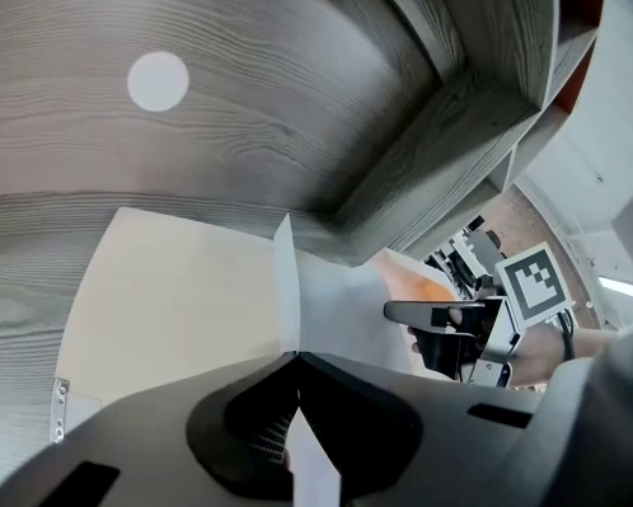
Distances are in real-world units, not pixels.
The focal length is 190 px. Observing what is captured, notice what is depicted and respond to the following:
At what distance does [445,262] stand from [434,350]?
9.505 feet

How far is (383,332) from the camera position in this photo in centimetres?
22.4

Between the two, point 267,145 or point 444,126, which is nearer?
point 267,145

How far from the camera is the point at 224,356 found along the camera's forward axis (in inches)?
4.49

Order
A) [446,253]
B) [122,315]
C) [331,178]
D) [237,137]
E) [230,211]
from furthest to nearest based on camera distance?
[446,253] > [331,178] > [230,211] > [237,137] > [122,315]

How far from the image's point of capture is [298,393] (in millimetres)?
98

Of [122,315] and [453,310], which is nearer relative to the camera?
[122,315]

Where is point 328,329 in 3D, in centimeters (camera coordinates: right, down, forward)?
(1.3, 7.4, 18.0)

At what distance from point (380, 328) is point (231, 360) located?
177 millimetres

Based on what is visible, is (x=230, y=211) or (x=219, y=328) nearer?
(x=219, y=328)

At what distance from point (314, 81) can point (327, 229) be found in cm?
20.7

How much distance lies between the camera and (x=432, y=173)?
9.32 inches

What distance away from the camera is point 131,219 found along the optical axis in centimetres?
12.0

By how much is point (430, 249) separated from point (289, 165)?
0.416 metres

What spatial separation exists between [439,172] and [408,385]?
0.266 meters

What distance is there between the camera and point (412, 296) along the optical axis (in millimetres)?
340

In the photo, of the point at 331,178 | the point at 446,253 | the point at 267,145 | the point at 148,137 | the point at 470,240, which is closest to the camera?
the point at 148,137

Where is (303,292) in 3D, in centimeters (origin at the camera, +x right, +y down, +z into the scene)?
(-1.3, 3.9, 18.8)

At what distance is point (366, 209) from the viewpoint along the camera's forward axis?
0.315 m

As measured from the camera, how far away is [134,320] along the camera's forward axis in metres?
0.089

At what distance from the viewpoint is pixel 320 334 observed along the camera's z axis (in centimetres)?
17.0

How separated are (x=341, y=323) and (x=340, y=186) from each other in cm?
21.5

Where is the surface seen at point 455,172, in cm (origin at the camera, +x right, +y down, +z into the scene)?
(18.2, -10.5, 21.5)
